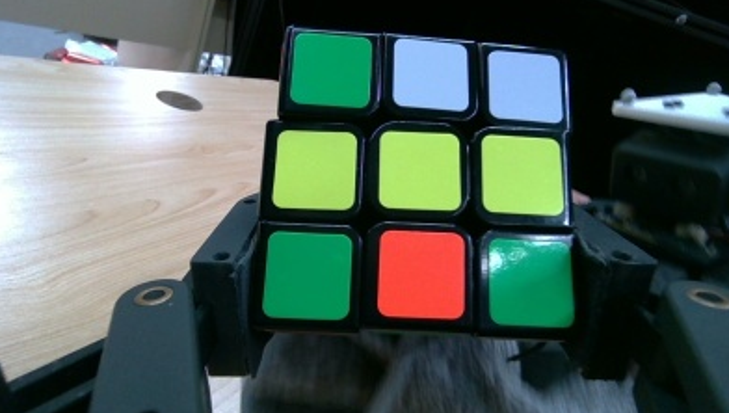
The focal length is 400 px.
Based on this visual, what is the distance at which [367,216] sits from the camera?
85 mm

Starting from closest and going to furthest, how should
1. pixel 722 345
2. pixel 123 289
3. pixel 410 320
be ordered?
1. pixel 722 345
2. pixel 410 320
3. pixel 123 289

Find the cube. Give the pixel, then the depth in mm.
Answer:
(421, 181), 84 mm

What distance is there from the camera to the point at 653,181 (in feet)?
0.56

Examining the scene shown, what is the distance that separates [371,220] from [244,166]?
0.32m

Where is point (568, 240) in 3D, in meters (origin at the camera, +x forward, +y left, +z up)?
(0.082, -0.041, -0.007)

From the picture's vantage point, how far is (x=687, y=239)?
0.17 metres

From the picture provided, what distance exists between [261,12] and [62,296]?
1.33 meters

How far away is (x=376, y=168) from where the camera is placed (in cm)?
8.5

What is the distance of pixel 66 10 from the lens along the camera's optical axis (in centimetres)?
132.7

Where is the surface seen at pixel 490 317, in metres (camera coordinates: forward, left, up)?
(0.078, -0.024, -0.022)

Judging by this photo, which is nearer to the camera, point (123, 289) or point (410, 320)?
point (410, 320)

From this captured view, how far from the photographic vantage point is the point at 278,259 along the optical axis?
0.08 meters

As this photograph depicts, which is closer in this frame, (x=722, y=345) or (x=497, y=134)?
(x=722, y=345)

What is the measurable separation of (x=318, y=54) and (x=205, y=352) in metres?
0.07

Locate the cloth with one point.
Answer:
[430,387]

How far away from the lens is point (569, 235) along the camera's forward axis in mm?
82

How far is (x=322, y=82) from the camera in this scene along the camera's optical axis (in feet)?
0.28

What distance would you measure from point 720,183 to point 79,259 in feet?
0.97
